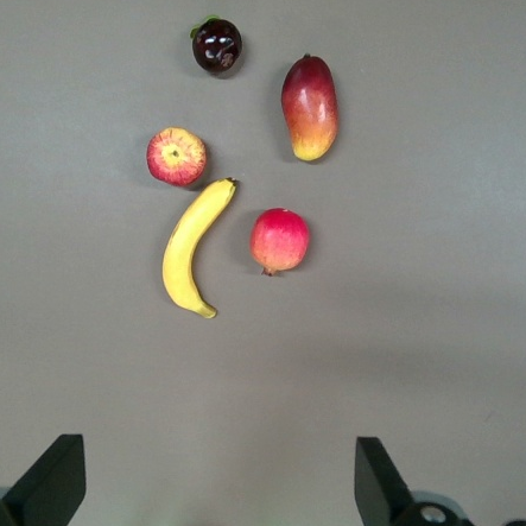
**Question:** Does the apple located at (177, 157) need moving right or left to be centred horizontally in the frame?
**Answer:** right

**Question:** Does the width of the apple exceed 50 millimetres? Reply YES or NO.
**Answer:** YES

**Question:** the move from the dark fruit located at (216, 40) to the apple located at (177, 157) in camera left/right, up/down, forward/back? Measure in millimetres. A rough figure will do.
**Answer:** left by 48, down by 138, forward by 10

